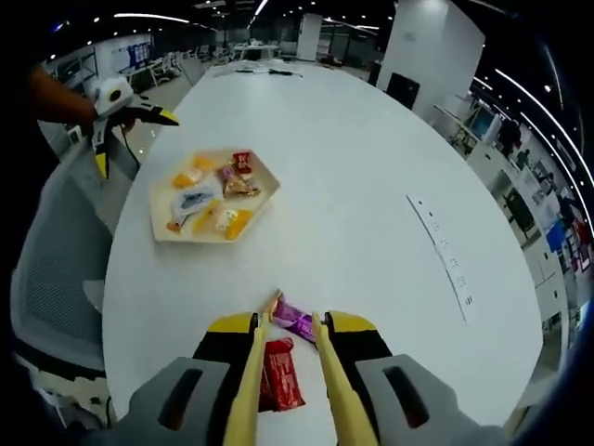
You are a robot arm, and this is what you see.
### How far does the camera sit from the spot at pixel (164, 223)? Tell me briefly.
Roughly 25.3 cm.

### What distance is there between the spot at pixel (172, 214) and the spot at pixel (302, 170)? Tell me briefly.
It's about 24.5 cm.

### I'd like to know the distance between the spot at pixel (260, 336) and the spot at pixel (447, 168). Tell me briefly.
The distance is about 74.0 cm.

